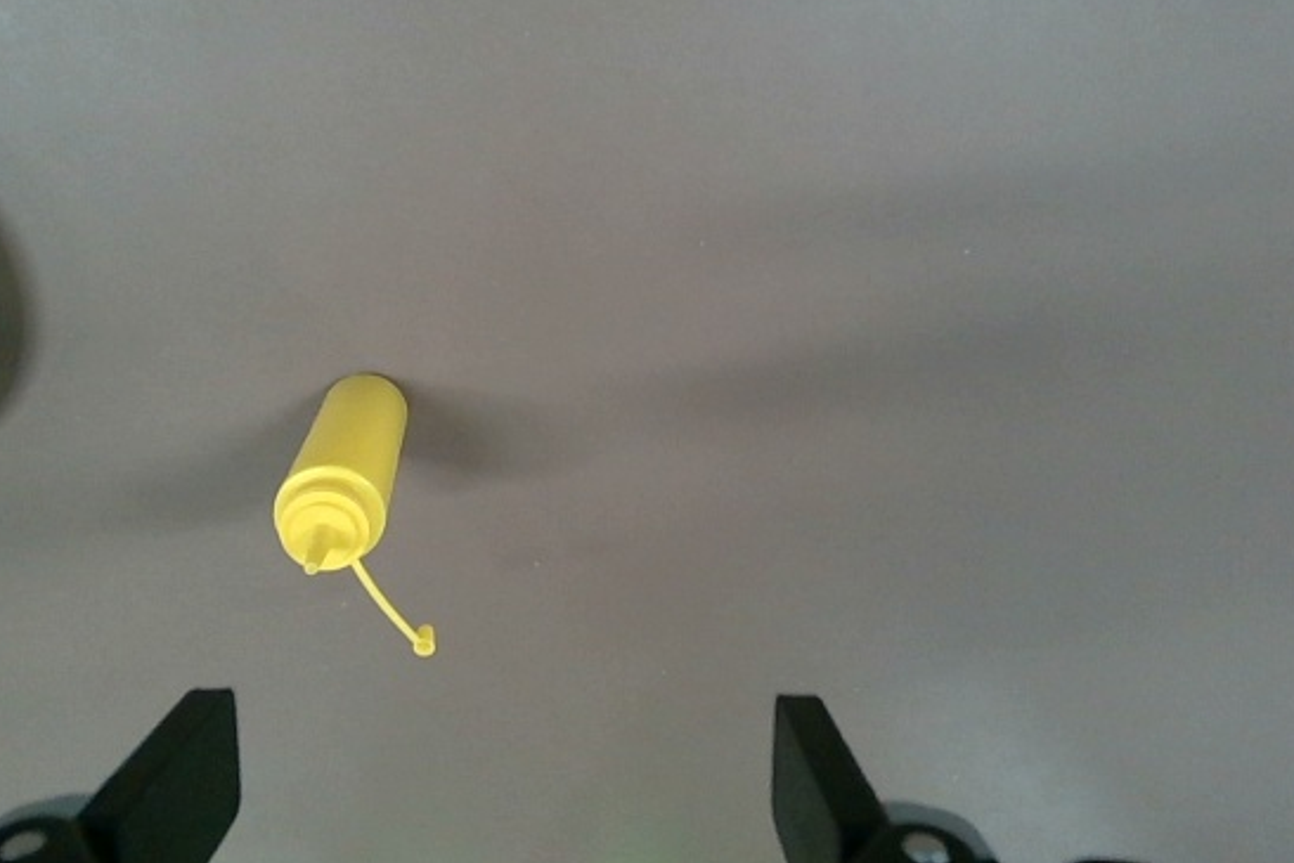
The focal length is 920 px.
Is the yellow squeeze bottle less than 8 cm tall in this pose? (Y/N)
N
